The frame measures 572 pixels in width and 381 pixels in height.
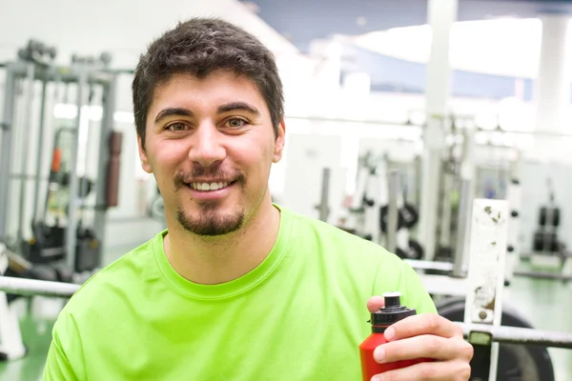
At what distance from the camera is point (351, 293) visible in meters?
1.13

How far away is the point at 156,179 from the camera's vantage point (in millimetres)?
1126

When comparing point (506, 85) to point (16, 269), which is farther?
point (506, 85)

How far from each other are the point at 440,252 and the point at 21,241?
4047 mm

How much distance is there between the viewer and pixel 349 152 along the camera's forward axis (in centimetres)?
805

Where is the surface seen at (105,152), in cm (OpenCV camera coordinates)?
(-163, -34, 491)

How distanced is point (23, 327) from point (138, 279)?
3808 mm

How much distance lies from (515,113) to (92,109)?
755 centimetres

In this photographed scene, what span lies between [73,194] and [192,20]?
3.89 metres

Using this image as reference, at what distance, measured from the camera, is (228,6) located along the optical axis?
801 centimetres

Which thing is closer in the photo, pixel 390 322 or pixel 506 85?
pixel 390 322

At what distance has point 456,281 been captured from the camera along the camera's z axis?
134 inches

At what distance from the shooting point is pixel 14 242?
5391 millimetres

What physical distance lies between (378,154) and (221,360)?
24.4 feet

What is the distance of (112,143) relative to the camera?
484 centimetres

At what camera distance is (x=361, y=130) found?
873 cm

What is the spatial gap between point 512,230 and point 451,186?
2.45 feet

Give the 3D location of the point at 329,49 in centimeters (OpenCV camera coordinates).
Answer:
(79, -258, 987)

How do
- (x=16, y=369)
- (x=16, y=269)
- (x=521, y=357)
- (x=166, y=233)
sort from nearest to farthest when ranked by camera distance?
(x=166, y=233)
(x=521, y=357)
(x=16, y=369)
(x=16, y=269)

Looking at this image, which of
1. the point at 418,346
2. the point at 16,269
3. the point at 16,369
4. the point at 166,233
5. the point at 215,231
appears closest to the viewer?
the point at 418,346

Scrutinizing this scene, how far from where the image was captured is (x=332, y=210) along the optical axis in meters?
7.76

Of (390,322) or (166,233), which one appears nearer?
(390,322)

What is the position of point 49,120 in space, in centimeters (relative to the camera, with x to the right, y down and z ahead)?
(-308, -91, 705)
